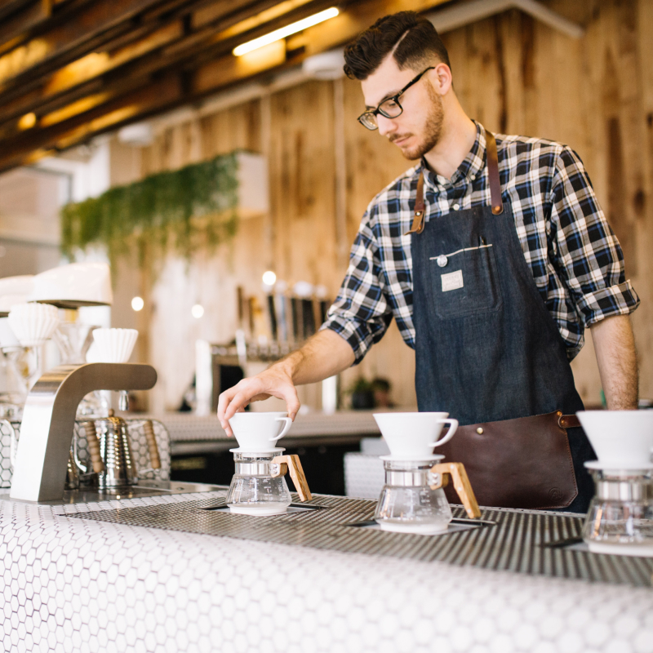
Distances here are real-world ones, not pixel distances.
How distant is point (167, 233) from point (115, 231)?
59 centimetres

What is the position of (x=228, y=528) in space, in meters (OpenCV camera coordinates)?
(-0.12, 0.25, 0.88)

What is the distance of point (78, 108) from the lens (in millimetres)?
4875

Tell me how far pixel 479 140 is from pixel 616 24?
3084 millimetres

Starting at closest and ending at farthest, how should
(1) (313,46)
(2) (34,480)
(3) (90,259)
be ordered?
(2) (34,480) < (1) (313,46) < (3) (90,259)

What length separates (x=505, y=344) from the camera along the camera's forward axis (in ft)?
5.05

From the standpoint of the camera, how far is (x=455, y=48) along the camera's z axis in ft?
16.1

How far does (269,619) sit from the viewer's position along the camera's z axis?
2.22 ft

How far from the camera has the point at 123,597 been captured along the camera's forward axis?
0.81m

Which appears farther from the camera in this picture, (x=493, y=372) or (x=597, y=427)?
(x=493, y=372)

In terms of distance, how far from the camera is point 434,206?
171 cm

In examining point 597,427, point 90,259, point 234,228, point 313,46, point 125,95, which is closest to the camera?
point 597,427

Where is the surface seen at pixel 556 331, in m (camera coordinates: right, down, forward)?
(0.50, 0.01, 1.56)

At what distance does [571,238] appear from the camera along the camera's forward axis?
5.09 ft

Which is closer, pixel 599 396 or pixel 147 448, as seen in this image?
pixel 147 448

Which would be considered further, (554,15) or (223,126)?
(223,126)

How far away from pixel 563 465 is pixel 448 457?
0.76 feet

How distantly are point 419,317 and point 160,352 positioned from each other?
567 cm

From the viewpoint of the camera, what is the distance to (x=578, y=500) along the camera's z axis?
147 cm

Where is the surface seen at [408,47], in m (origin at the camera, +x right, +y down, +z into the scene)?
(0.18, -0.63, 1.63)

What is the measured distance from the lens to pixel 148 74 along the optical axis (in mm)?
4312

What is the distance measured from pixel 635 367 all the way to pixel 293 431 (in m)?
1.82

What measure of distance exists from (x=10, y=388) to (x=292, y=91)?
15.5 feet
